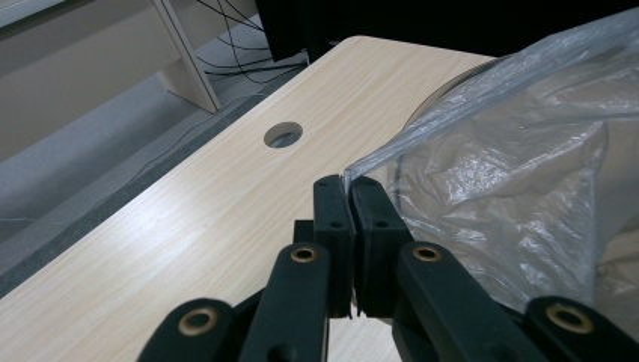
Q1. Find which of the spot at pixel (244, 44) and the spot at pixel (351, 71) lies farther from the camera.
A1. the spot at pixel (244, 44)

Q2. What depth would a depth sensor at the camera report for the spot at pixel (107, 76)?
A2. 133.6 centimeters

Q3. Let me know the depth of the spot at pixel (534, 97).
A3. 13.9 centimeters

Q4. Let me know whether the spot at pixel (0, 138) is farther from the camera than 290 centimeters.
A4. no

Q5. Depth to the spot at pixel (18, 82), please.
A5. 114.5 centimeters

